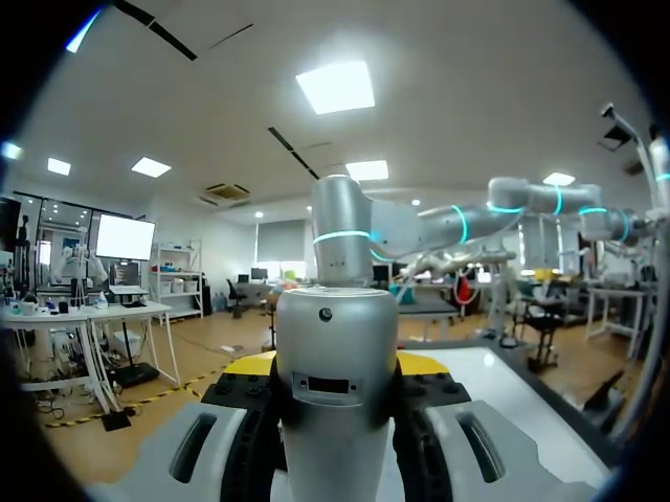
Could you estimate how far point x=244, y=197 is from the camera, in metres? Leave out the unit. 4.195
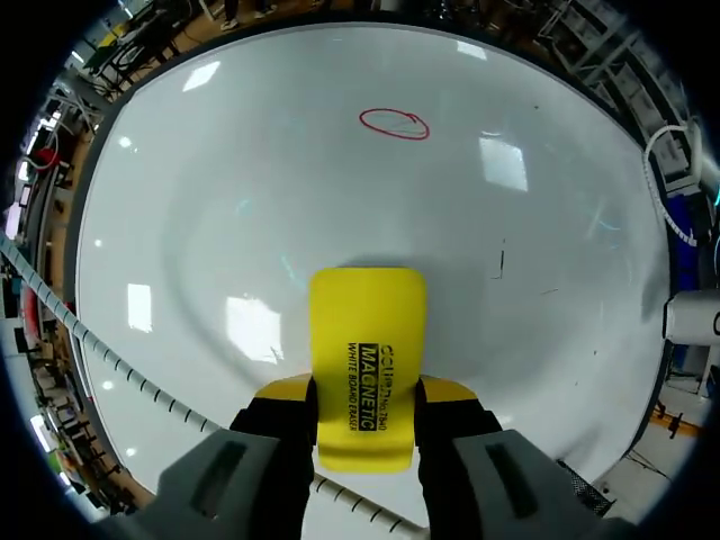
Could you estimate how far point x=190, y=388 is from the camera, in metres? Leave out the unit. 0.120
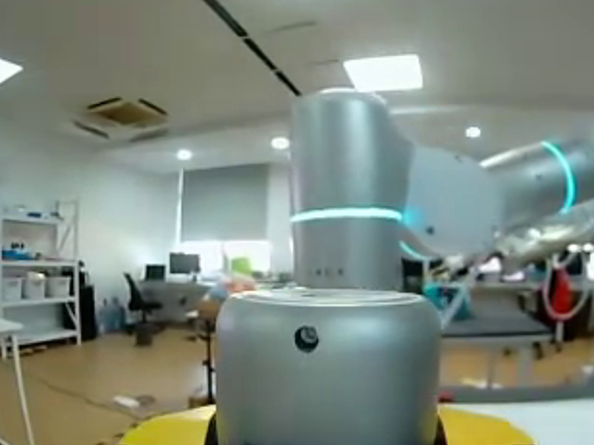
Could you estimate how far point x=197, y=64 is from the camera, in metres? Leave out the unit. 3.124
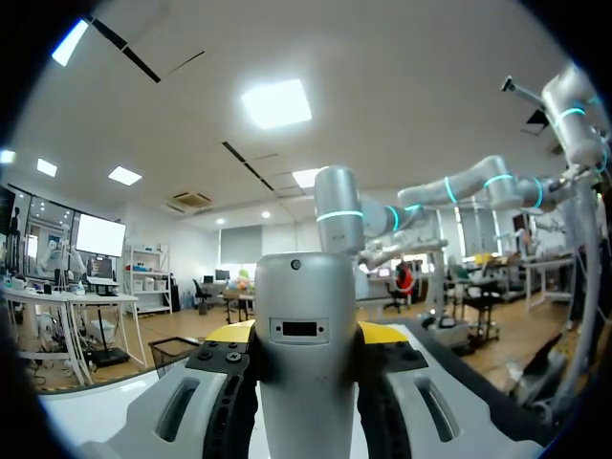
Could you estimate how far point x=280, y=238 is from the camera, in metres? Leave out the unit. 5.328
